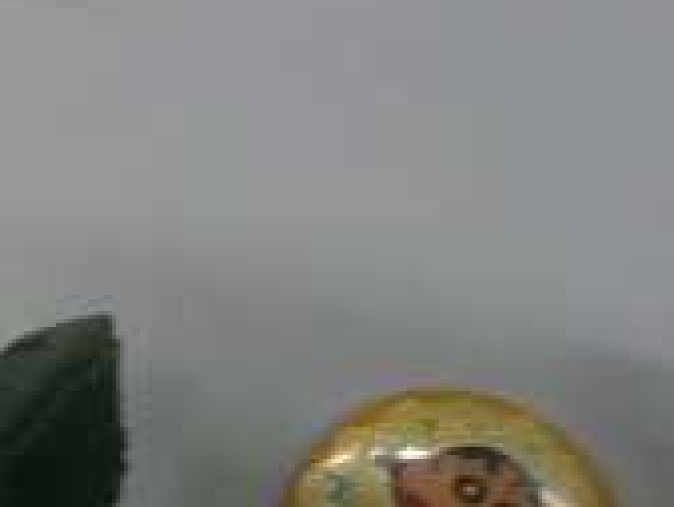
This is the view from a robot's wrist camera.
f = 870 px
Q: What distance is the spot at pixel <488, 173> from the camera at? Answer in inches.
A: 5.9
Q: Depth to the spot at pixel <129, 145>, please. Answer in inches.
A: 6.0
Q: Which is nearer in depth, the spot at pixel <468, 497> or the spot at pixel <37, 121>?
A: spot at pixel <468, 497>
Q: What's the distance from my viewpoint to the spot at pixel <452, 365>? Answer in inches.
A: 5.1
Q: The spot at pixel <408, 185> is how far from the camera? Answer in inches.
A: 5.9
